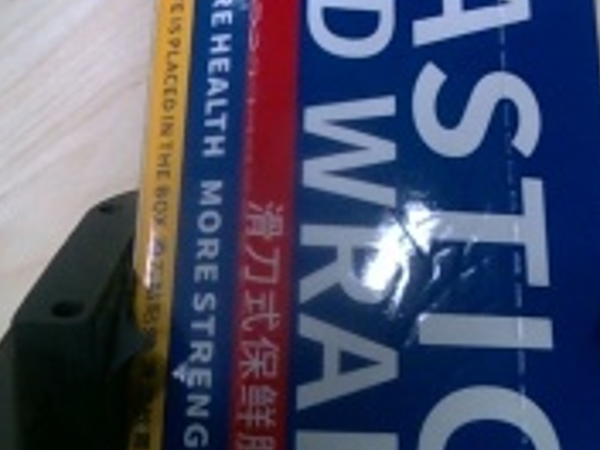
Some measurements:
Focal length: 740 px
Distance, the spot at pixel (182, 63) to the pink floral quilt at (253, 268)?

no pink floral quilt visible

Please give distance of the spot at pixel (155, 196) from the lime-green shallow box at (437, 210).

lime-green shallow box not found

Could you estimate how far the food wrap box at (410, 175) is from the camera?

3.4 inches

